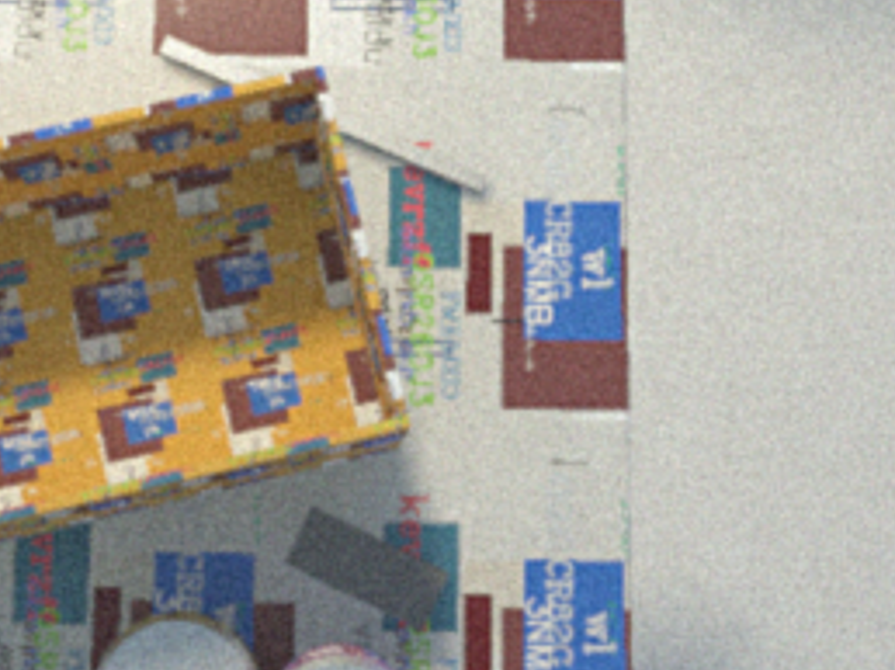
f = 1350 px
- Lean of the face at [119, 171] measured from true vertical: 1 deg
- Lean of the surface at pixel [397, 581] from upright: 90 deg
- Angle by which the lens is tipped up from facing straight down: 12 deg
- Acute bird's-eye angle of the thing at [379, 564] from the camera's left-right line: 25 deg
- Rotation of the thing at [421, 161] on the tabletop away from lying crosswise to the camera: 24 deg
